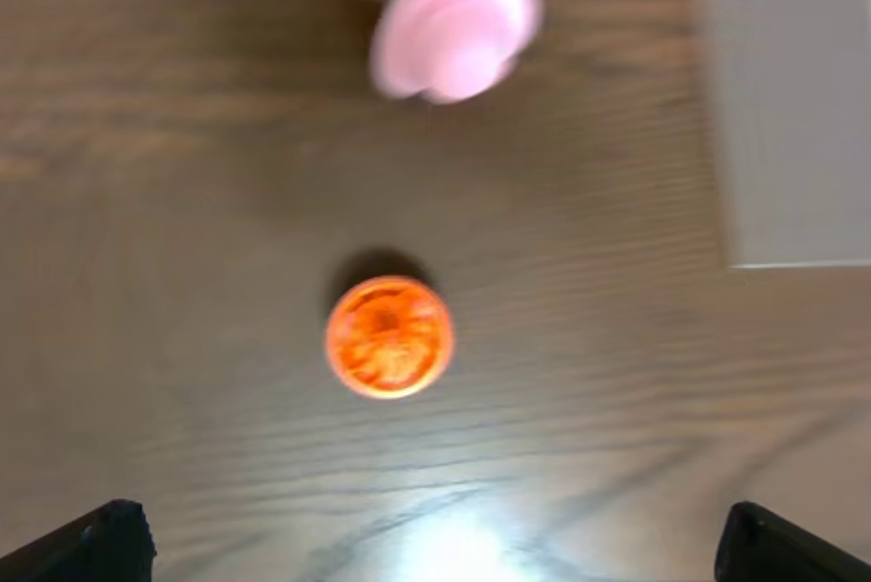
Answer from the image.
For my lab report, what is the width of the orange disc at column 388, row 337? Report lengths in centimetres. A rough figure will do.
5 cm
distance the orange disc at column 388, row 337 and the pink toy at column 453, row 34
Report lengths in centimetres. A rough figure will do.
12 cm
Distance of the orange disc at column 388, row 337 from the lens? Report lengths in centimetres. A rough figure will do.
26 cm
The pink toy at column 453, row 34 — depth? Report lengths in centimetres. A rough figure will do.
23 cm
